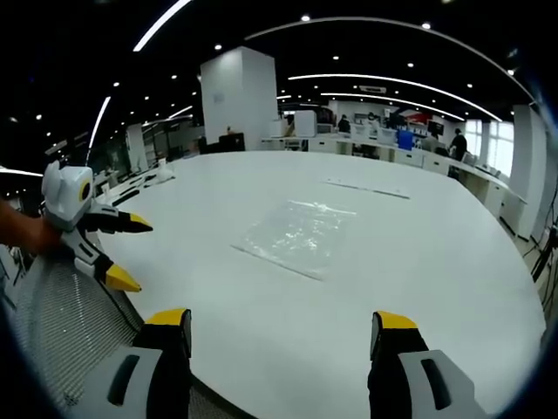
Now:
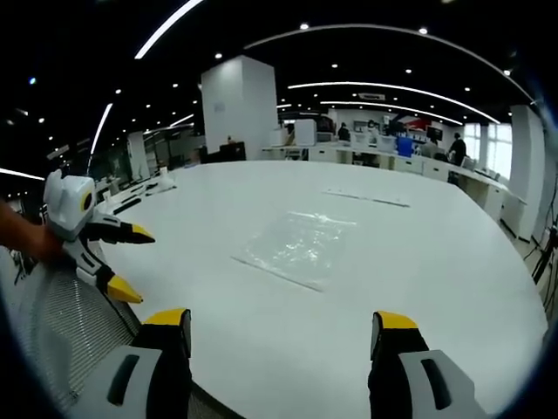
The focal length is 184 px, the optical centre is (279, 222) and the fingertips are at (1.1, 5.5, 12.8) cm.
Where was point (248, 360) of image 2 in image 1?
[248, 350]
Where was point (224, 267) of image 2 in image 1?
[223, 255]
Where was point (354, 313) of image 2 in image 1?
[353, 304]
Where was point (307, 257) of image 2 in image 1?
[306, 245]
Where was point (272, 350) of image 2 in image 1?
[272, 340]
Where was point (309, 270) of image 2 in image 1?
[308, 259]
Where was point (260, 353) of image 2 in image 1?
[260, 344]
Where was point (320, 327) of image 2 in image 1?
[319, 318]
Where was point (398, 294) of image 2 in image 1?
[398, 286]
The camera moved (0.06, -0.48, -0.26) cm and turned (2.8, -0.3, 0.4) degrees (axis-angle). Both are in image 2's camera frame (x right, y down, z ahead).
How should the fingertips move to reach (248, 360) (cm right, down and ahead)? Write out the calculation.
Same point in image 1: (248, 350)
Lens distortion: too large to triangulate
Estimated depth ≈ 14.8 cm
Right of the camera ≈ -3.2 cm
Down from the camera ≈ 14.0 cm
From the fingertips = (right, down, depth) − fingertips = (-3.2, 14.0, 14.8) − (1.1, 5.5, 12.8) = (-4.3, 8.5, 2.0) cm
Between the fingers? no
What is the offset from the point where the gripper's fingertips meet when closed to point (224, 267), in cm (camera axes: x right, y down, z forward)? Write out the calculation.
Same point in image 1: (223, 255)
Lens distortion: small
With the camera's turn undone = (223, 255) rotated by (-2.8, 0.3, -0.4) degrees = (224, 265)
Parallax in y = 265 − 267 = -2 px, too small to triangulate
Estimated depth ≈ 28.5 cm
Right of the camera ≈ -9.0 cm
Down from the camera ≈ 7.3 cm
From the fingertips = (right, down, depth) − fingertips = (-9.0, 7.3, 28.5) − (1.1, 5.5, 12.8) = (-10.1, 1.8, 15.7) cm
Between the fingers? no
